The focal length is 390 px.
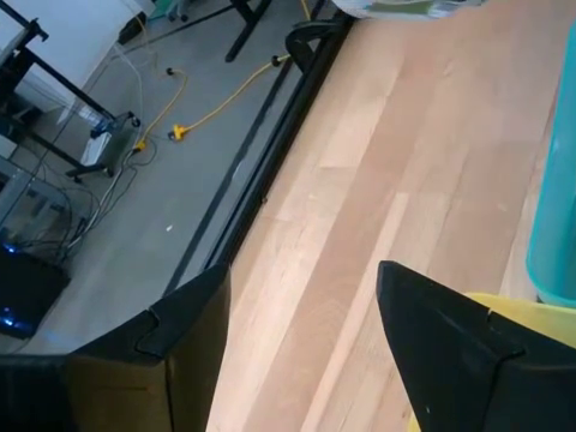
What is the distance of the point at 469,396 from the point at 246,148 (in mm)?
2127

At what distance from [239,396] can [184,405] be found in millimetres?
273

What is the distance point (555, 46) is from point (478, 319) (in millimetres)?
347

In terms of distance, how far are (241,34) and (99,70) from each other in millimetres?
2379

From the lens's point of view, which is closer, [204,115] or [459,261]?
[459,261]

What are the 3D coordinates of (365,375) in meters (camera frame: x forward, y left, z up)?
(0.271, -0.053, -0.110)

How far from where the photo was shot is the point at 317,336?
307 mm

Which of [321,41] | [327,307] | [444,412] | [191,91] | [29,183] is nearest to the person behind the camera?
[444,412]

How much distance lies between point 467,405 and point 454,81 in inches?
13.94

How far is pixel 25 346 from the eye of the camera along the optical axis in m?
2.402

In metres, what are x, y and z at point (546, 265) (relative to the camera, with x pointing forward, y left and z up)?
(0.197, -0.126, -0.024)

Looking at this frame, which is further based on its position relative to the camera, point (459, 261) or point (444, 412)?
point (459, 261)

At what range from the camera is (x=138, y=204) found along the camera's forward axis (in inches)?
99.68

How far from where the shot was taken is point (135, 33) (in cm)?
457.3

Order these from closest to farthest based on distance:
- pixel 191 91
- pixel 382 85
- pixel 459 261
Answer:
1. pixel 459 261
2. pixel 382 85
3. pixel 191 91

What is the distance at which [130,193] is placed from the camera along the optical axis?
268.2 centimetres

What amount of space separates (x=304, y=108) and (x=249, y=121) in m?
1.885

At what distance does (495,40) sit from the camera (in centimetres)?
36.4

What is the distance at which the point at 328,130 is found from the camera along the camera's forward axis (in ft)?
1.411

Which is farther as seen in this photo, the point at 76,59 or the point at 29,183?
the point at 76,59

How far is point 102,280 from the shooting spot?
229.9cm

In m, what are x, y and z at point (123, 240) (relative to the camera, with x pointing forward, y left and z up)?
(2.400, 1.049, -0.157)

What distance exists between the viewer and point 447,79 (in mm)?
373
